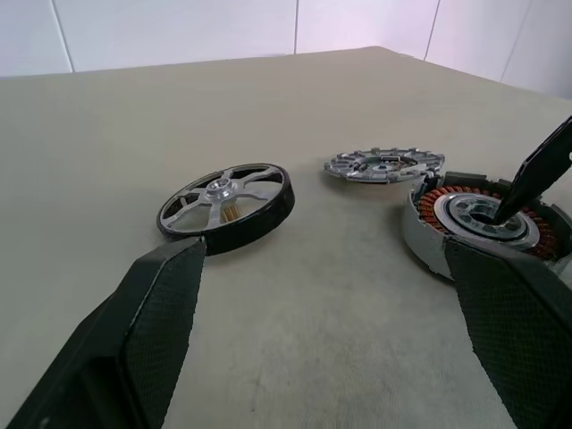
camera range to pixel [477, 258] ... 8.4 cm
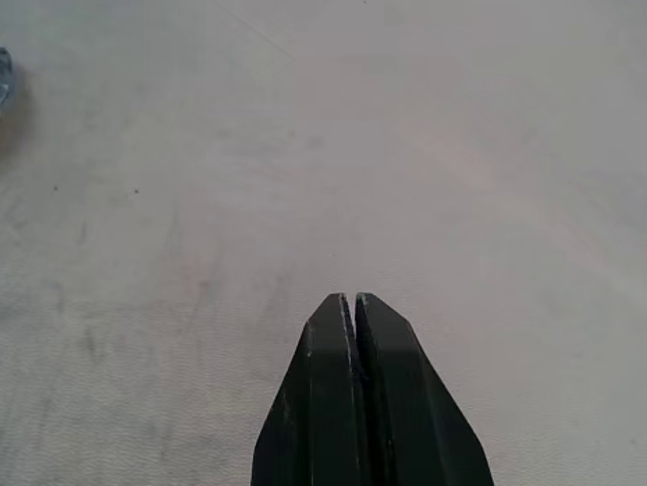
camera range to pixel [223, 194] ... 18.6 cm
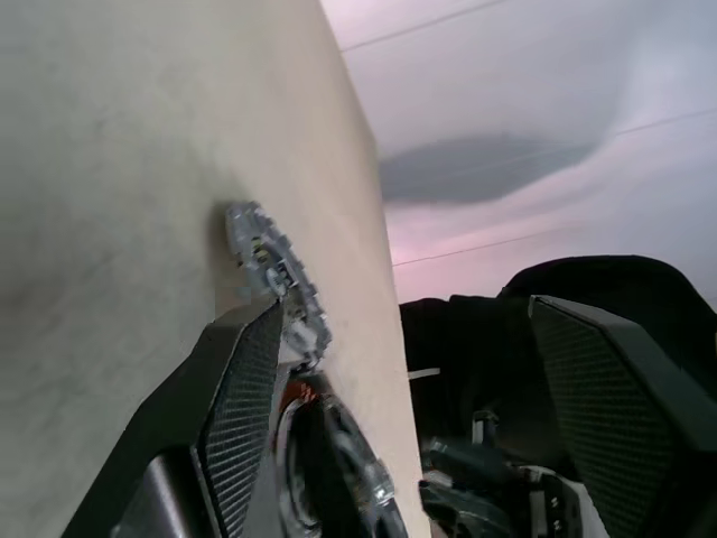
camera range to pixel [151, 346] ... 13.3 cm
